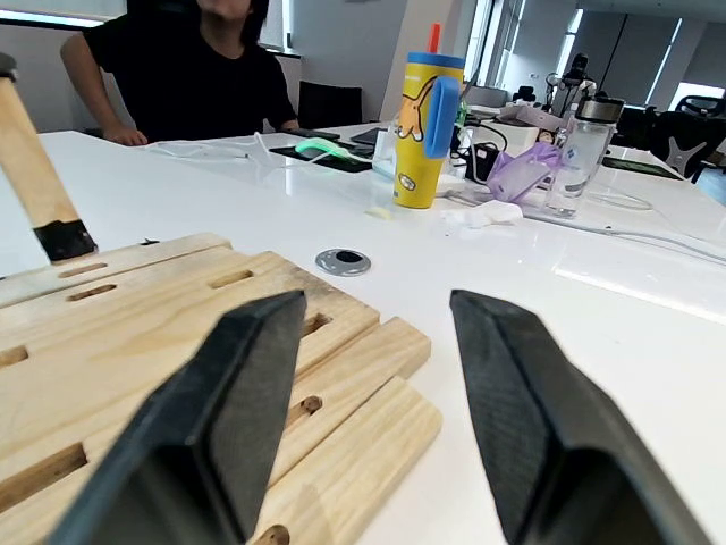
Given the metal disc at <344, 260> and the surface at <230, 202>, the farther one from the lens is the surface at <230, 202>.
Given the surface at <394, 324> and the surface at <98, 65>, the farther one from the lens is the surface at <98, 65>.
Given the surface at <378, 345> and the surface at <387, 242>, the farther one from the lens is the surface at <387, 242>.
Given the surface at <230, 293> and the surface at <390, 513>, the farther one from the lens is the surface at <230, 293>.
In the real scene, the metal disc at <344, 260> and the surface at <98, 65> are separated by 1.116 metres, point to point.
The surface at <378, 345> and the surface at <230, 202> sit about 0.359 metres from each other.
